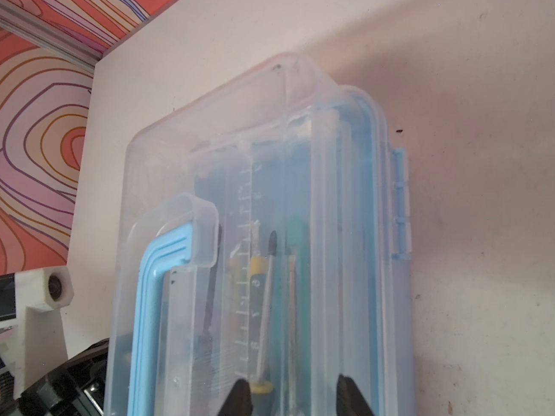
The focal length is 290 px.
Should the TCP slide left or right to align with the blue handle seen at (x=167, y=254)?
From what I can see, left.
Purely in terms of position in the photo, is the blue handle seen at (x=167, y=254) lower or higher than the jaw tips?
The blue handle seen at (x=167, y=254) is higher in the photo.
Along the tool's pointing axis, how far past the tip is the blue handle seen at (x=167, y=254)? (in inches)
Roughly 2.4 inches ahead of the tips.
